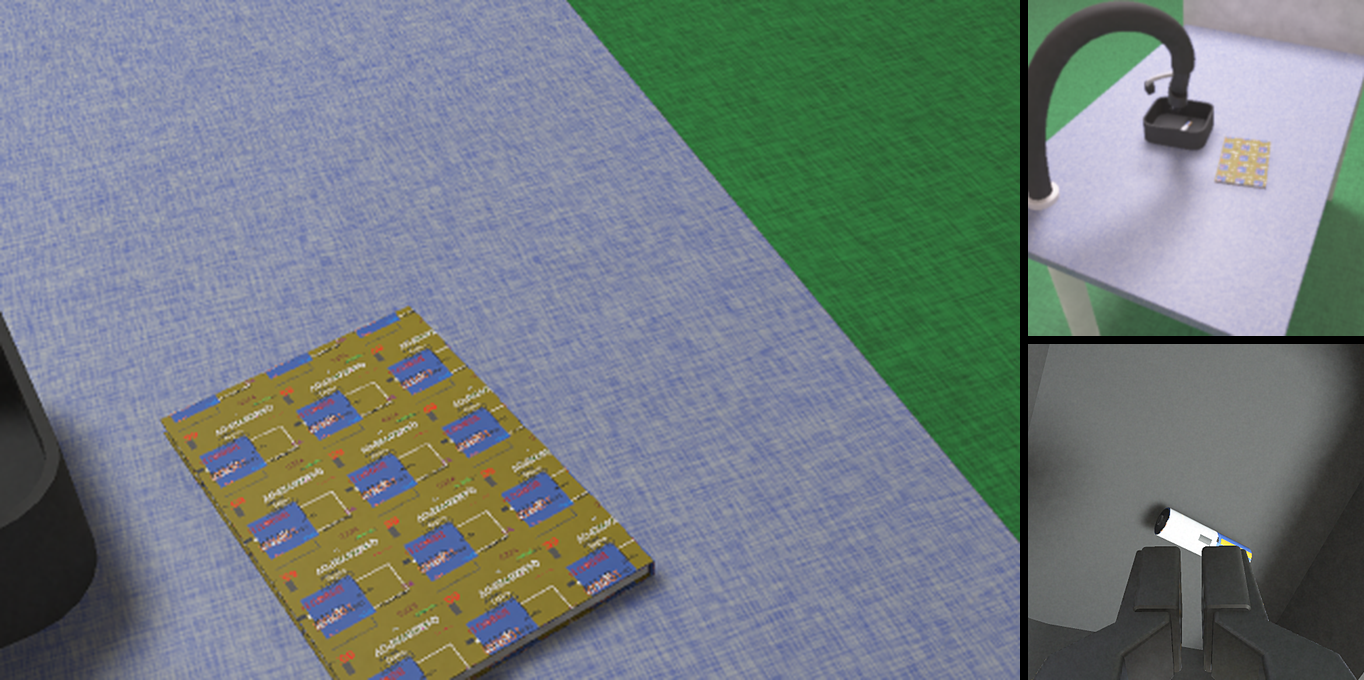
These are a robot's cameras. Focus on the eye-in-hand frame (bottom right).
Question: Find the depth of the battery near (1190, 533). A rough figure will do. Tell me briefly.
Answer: Somewhere near 0.18 metres.

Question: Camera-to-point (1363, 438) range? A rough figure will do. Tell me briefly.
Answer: Estimated at 0.19 metres.

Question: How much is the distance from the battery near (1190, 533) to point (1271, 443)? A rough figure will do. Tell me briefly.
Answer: 0.06 metres or so.

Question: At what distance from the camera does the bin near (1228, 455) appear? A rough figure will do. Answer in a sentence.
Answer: The camera is 0.18 metres from the bin near (1228, 455).

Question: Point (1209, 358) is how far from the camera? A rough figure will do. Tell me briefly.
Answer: Depth: 0.16 metres.

